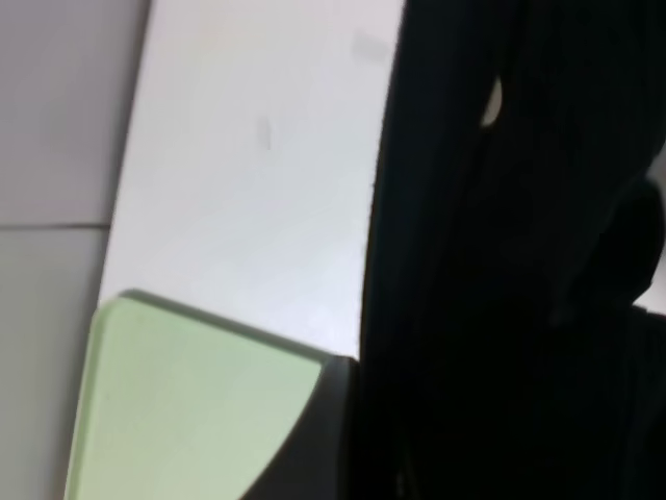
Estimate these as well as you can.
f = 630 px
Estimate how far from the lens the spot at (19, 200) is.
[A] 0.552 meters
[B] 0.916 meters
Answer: [A]
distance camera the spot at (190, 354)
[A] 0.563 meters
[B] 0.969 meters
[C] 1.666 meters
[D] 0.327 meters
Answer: [A]
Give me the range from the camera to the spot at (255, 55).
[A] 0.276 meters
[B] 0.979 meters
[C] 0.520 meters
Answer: [C]
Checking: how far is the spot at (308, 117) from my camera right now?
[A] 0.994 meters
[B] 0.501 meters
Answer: [B]
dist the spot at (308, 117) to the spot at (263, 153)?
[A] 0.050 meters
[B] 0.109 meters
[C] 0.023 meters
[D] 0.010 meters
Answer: [A]
